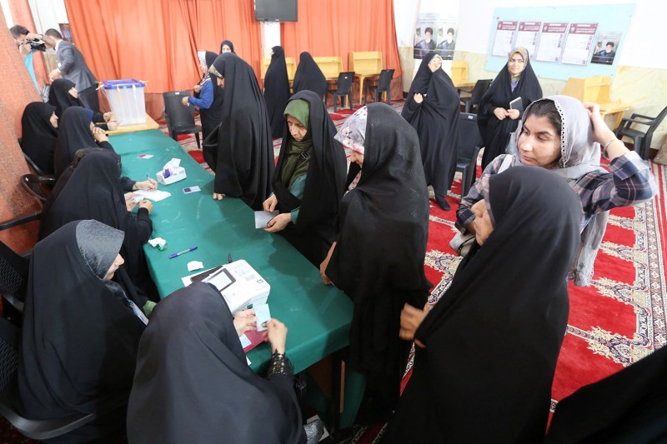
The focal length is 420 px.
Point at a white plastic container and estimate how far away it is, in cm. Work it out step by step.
Location: (126, 100)
Opposite edges: (114, 80), (138, 122)
Size in the image = √((138 - 114)² + (122 - 80)²) = 48 px
Actual size ≈ 49.2 cm
Depth = focal length × actual size / size in the image = 420 × 49.2 / 48 = 430.5 cm
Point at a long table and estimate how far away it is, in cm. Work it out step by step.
Location: (241, 241)
Opposite edges: (111, 137), (341, 348)
Size in the image = √((341 - 111)² + (348 - 137)²) = 312 px
Actual size ≈ 152.7 cm
Depth = focal length × actual size / size in the image = 420 × 152.7 / 312 = 205.6 cm
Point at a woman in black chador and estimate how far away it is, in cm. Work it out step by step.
Location: (434, 124)
Opposite edges: (429, 52), (444, 209)
Size in the image = √((444 - 429)² + (209 - 52)²) = 158 px
Actual size ≈ 148.9 cm
Depth = focal length × actual size / size in the image = 420 × 148.9 / 158 = 395.8 cm
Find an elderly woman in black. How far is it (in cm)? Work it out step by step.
Location: (307, 177)
Opposite edges: (307, 257), (310, 91)
Size in the image = √((310 - 307)² + (257 - 91)²) = 166 px
Actual size ≈ 92.1 cm
Depth = focal length × actual size / size in the image = 420 × 92.1 / 166 = 233.0 cm
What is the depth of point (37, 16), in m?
5.814
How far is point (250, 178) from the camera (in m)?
2.917
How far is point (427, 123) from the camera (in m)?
4.000
